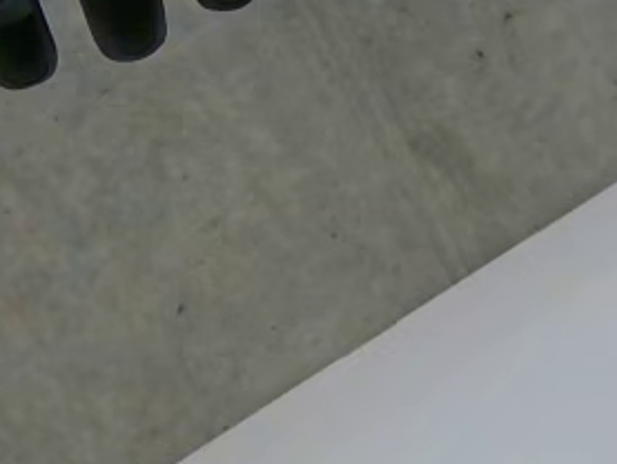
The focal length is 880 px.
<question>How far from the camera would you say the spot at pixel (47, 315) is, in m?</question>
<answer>About 0.648 meters</answer>
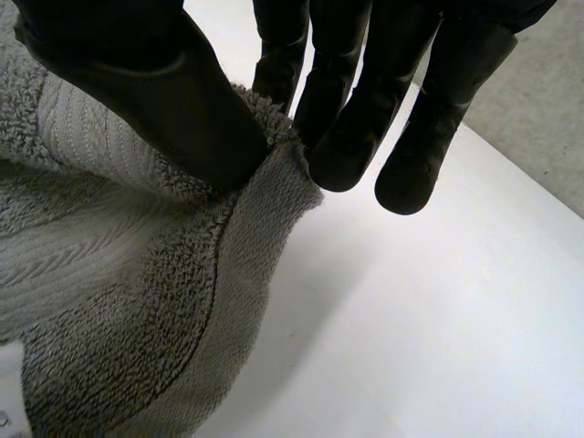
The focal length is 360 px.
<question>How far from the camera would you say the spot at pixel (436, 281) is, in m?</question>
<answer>About 0.261 meters</answer>
